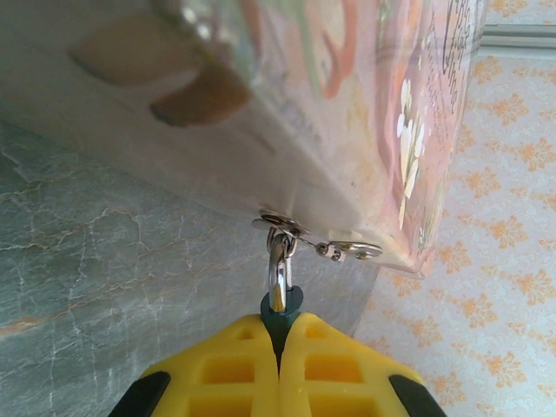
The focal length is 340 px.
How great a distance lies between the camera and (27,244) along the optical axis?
0.12 m

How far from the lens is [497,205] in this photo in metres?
0.59

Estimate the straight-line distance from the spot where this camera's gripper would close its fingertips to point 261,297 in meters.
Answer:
0.18

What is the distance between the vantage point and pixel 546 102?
0.58 metres

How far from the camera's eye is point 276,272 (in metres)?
0.09

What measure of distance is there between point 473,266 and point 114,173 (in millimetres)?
621

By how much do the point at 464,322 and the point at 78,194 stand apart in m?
0.63

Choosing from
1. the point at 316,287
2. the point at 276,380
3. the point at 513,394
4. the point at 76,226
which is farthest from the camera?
the point at 513,394

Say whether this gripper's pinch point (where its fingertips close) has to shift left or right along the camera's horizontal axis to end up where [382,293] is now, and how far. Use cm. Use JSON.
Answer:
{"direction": "right", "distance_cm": 20.6}

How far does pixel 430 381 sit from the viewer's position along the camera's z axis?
0.58 metres

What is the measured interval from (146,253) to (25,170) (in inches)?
2.56

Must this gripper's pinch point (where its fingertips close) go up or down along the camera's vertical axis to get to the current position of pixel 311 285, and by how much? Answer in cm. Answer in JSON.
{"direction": "down", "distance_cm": 4.3}

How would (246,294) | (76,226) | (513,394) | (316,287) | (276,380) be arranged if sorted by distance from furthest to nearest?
(513,394), (316,287), (246,294), (76,226), (276,380)

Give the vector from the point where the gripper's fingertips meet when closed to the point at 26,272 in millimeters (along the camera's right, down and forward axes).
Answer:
(-90, -12, 28)

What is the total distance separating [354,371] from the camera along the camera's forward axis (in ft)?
0.23

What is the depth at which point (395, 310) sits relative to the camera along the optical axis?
632 mm

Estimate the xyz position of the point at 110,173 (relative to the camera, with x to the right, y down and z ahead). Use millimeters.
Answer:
(-65, -14, 135)

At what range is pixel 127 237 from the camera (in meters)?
0.15

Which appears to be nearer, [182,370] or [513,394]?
[182,370]

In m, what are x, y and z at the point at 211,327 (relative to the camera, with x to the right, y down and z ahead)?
(-0.041, 0.078, 0.226)

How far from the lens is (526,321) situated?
540 millimetres

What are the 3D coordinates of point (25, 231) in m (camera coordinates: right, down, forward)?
(-0.086, 0.008, 0.117)

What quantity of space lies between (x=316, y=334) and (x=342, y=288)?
0.37 meters

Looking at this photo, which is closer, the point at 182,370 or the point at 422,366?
the point at 182,370

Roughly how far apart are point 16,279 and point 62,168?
1.65 inches

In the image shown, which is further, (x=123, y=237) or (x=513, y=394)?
(x=513, y=394)
